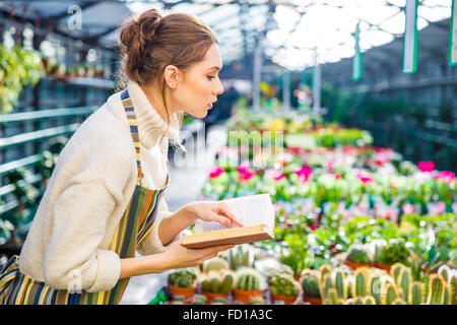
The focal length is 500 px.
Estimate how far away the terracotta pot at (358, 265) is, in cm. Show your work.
Edge pixels: (344, 263), (372, 267)
Actual span ≈ 14.8 cm
Apparent span = √((372 − 344)² + (267 − 263)²) = 28 px
Depth = focal length × actual span / apparent span = 500 × 14.8 / 28 = 264.3 cm
